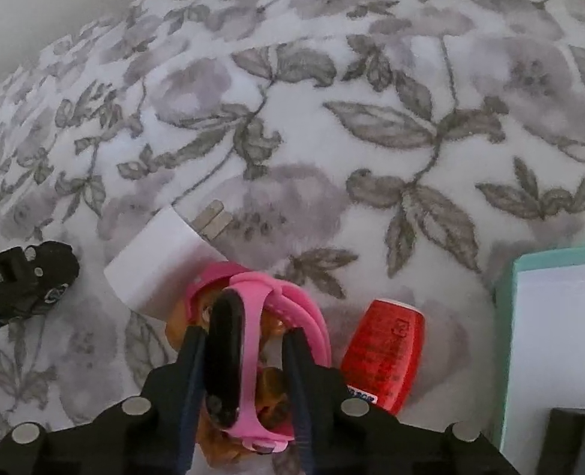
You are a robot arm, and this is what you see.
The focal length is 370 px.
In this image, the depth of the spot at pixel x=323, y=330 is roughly 13 cm.
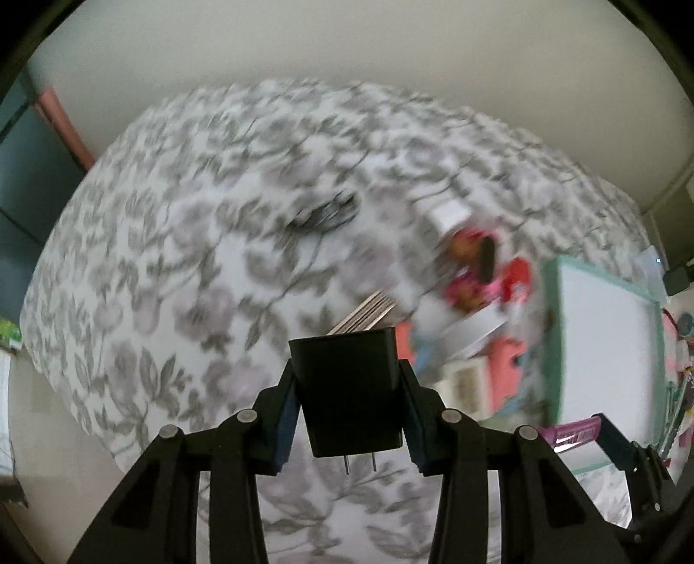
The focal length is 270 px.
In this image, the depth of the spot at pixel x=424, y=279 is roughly 24 cm.
